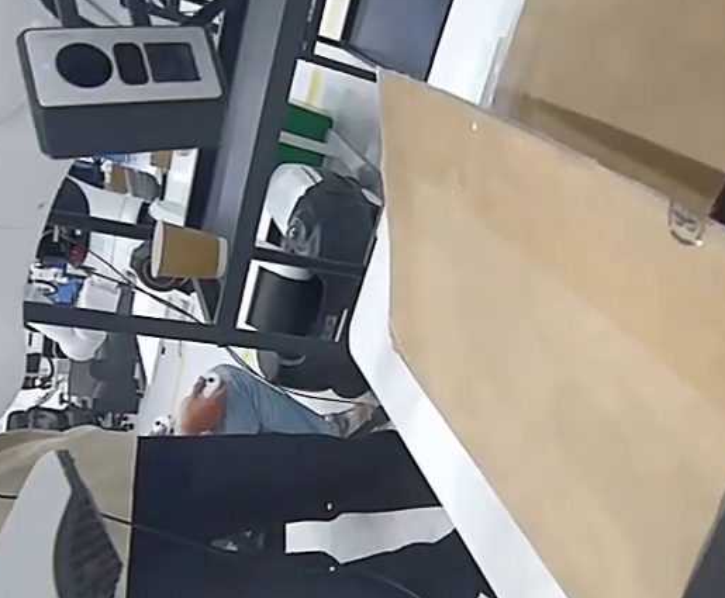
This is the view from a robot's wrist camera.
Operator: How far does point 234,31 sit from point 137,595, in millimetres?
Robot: Around 776 millimetres, point to point.
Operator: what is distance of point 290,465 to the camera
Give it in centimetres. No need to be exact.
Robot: It's roughly 102 centimetres from the lens.
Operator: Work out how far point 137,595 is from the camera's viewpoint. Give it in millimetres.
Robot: That's 860 millimetres.
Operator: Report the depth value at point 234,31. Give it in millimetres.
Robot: I'd estimate 1008 millimetres.
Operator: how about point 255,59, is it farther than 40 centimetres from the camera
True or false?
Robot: true
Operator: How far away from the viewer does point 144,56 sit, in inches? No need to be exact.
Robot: Around 10 inches.
